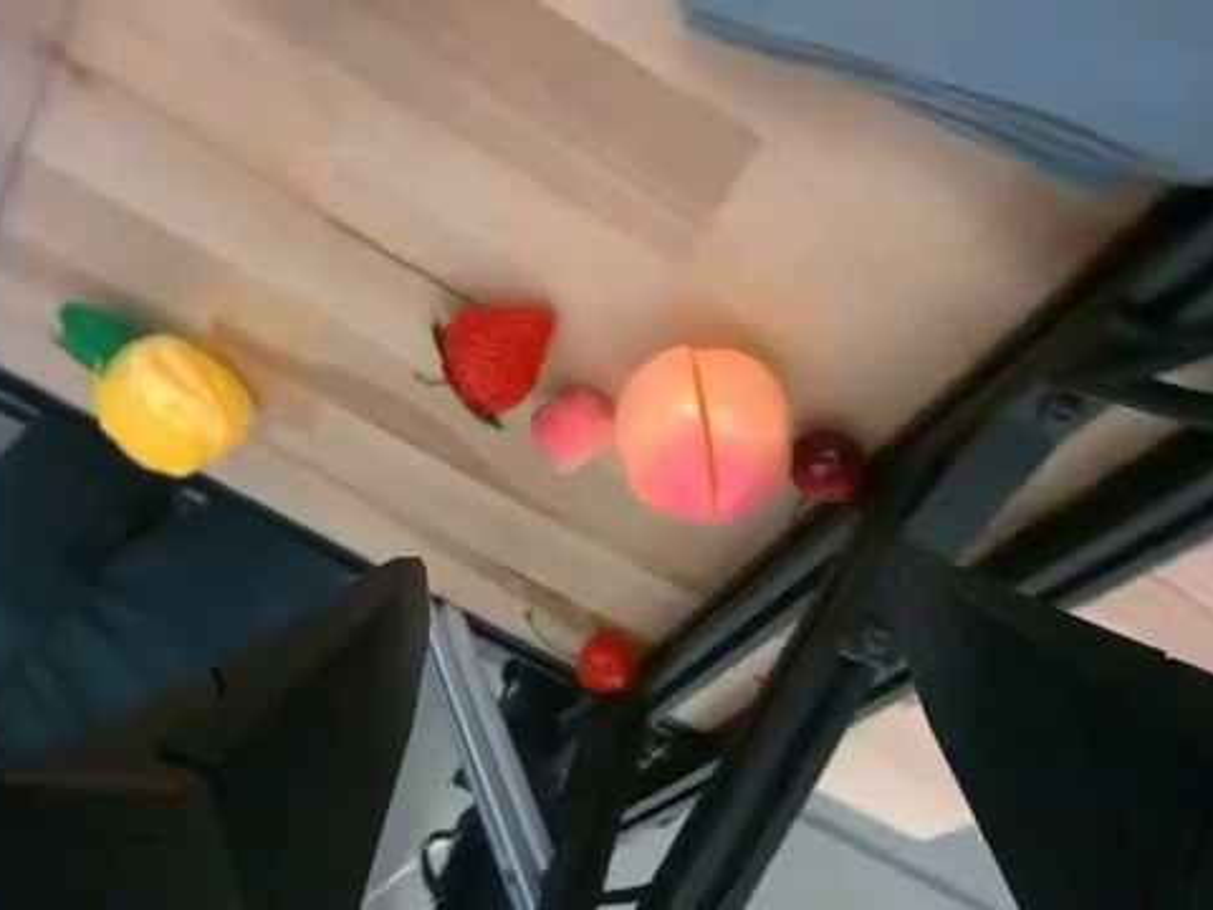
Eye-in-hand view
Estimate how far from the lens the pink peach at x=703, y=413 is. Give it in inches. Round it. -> 9 inches
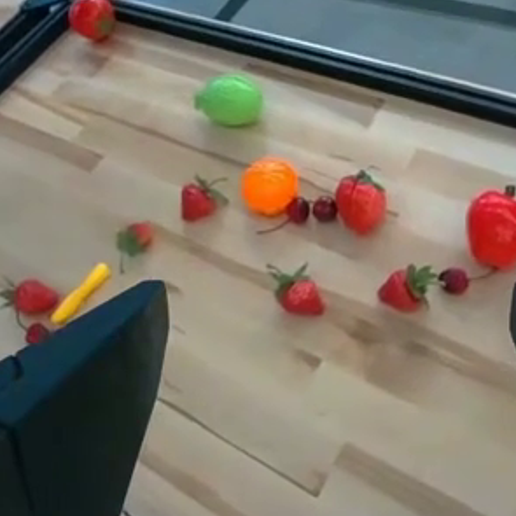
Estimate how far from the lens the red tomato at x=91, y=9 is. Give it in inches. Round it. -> 28 inches
